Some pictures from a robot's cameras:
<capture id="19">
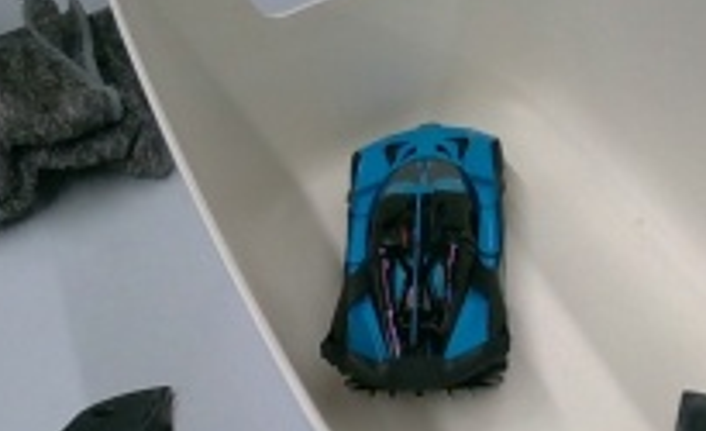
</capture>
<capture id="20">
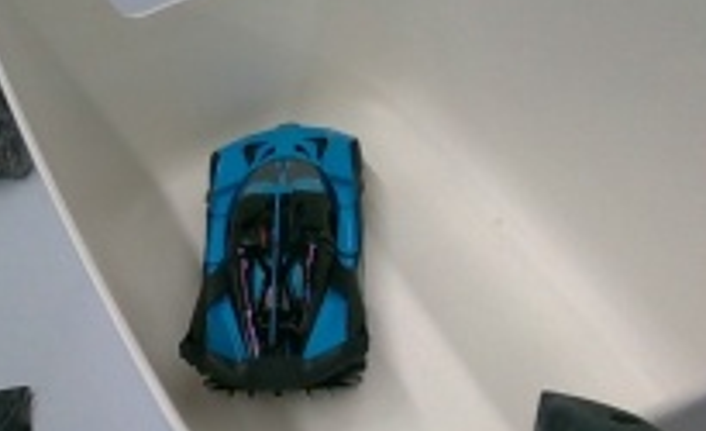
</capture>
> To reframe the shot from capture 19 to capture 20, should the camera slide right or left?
right
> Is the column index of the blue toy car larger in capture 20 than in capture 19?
no
